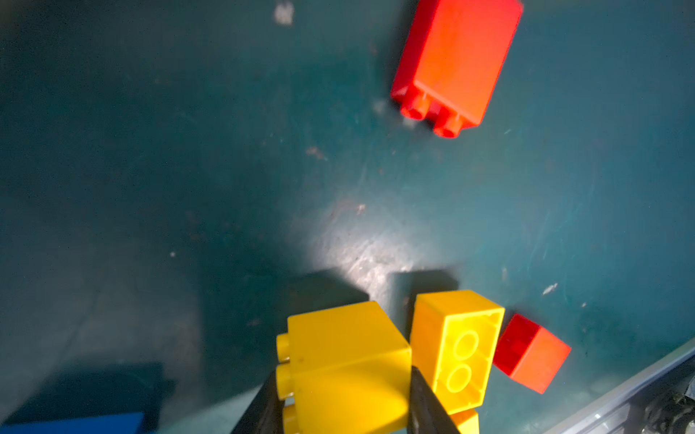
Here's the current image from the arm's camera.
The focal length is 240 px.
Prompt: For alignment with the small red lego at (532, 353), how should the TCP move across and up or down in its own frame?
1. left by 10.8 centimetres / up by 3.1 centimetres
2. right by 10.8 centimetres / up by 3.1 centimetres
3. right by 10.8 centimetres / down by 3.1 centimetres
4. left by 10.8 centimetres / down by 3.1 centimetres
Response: 3

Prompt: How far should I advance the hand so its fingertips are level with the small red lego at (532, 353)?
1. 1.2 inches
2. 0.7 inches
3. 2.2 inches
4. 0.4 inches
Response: 1

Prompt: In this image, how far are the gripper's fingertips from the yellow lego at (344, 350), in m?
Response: 0.023 metres

